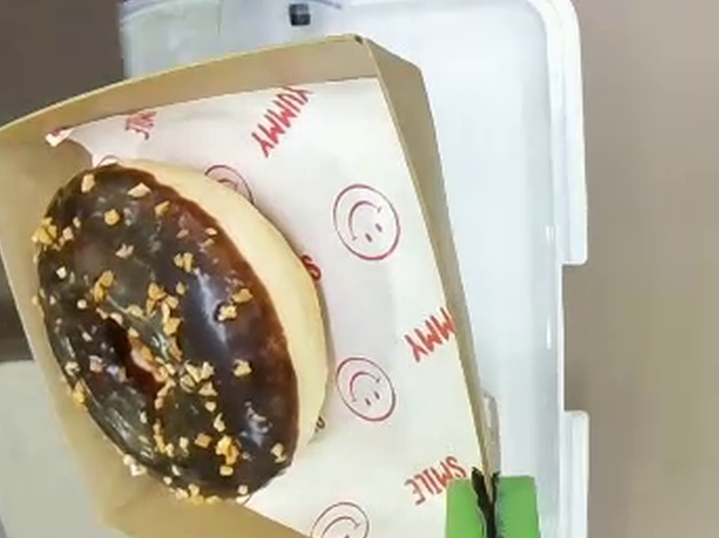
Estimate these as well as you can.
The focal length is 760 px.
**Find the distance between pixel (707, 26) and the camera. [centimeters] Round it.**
41 centimeters

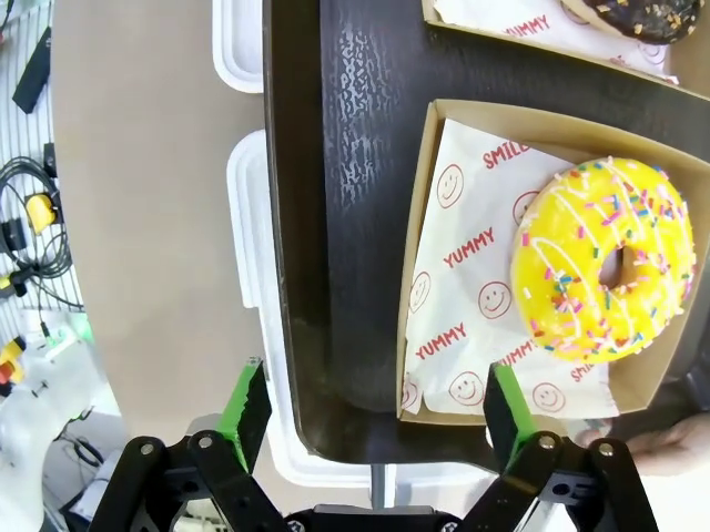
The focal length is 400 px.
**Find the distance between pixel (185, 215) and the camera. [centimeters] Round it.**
41 centimeters

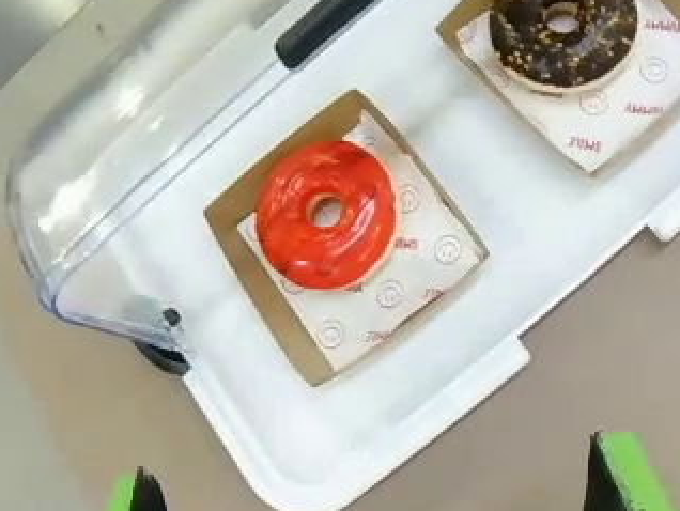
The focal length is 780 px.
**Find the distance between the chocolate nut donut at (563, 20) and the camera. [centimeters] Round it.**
46 centimeters

